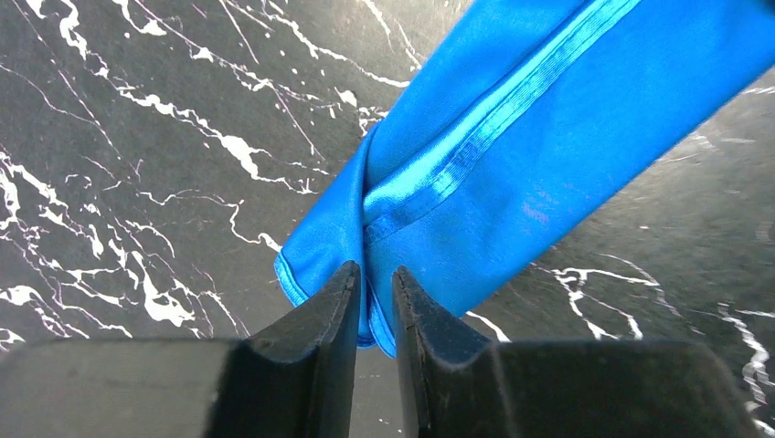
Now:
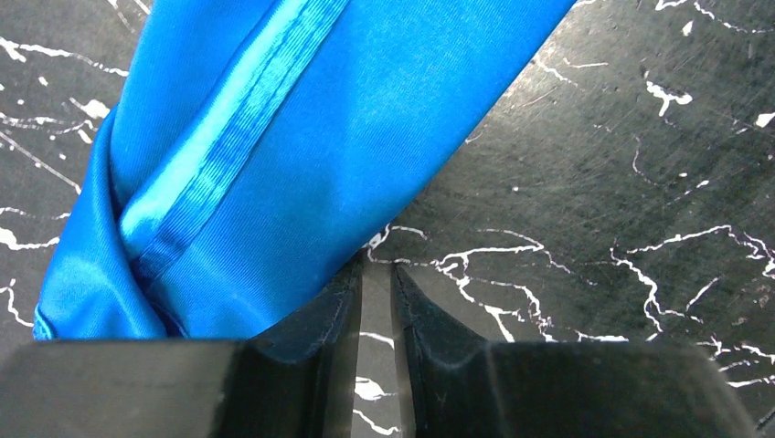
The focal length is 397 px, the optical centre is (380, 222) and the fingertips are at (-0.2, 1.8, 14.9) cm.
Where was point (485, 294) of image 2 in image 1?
[593, 312]
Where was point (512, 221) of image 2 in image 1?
[633, 254]
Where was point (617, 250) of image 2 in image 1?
[728, 306]
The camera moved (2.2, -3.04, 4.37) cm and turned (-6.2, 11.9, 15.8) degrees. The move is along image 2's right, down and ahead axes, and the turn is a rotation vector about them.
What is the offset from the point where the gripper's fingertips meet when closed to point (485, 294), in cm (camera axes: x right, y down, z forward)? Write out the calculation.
Match in image 1: (593, 312)
Lens distortion: small
Without the rotation = (593, 312) rotated by (6.2, -11.9, -15.8) degrees = (504, 218)
Disparity in y = 218 - 294 = -76 px
Pixels from centre = 218 - 222 = -4 px
Depth = (focal length × move down - pixels from centre × move ahead) / disparity = (397 × (-3.04) - (-4) × 4.37) / (-76) = (-1206.88 - (-17.48)) / (-76) = -1189.4 / (-76) = 15.7 cm
Right of the camera = (x - centre x) × depth / focal length = (485 - 380) × 15.7 / 397 = 4.2 cm
Down from the camera = (y - centre y) × depth / focal length = (294 - 222) × 15.7 / 397 = 2.8 cm
From the fingertips = (right, down, depth) - fingertips = (4.2, 2.8, 15.7) - (-0.2, 1.8, 14.9) = (4.4, 1.0, 0.8) cm
If I closed now, would that point be between the fingertips? maybe
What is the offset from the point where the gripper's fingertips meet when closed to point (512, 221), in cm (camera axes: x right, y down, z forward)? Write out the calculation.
Match in image 1: (633, 254)
Lens distortion: small
Without the rotation = (633, 254) rotated by (6.2, -11.9, -15.8) degrees = (525, 157)
Disparity in y = 157 - 221 = -64 px
Pixels from centre = 157 - 222 = -65 px
Depth = (focal length × move down - pixels from centre × move ahead) / disparity = (397 × (-3.04) - (-65) × 4.37) / (-64) = (-1206.88 - (-284.05)) / (-64) = -922.83 / (-64) = 14.4 cm
Right of the camera = (x - centre x) × depth / focal length = (512 - 380) × 14.4 / 397 = 4.8 cm
Down from the camera = (y - centre y) × depth / focal length = (221 - 222) × 14.4 / 397 = 0.0 cm
From the fingertips = (right, down, depth) - fingertips = (4.8, 0.0, 14.4) - (-0.2, 1.8, 14.9) = (5.0, -1.8, -0.5) cm
If I closed now, would that point be between the fingertips? no
